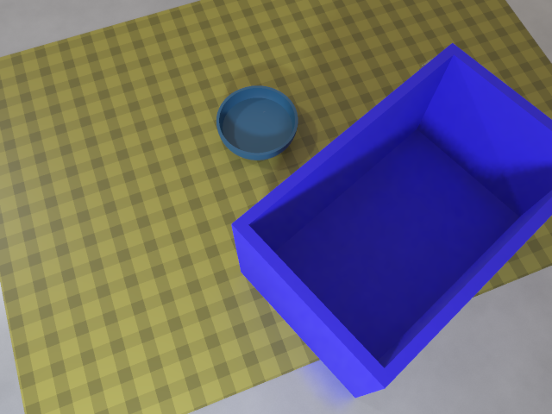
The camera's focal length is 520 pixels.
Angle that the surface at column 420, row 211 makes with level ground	0 deg
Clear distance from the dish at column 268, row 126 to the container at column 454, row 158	6.6 cm
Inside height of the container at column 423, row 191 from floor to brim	12.1 cm
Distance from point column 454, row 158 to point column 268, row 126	19.8 cm
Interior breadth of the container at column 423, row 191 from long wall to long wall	13.7 cm
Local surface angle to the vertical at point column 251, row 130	90 deg
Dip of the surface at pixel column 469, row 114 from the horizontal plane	90 deg
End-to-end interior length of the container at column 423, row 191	23.3 cm
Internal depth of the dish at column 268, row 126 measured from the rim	1.5 cm
